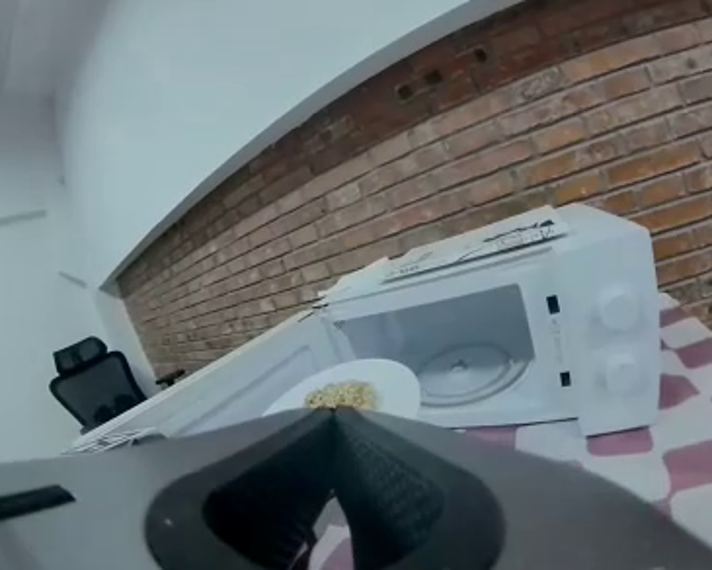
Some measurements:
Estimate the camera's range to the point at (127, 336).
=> 190.0 centimeters from the camera.
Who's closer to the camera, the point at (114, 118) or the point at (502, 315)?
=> It looks like the point at (502, 315) is nearer.
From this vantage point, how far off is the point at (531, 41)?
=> Looks like 46.1 centimeters.
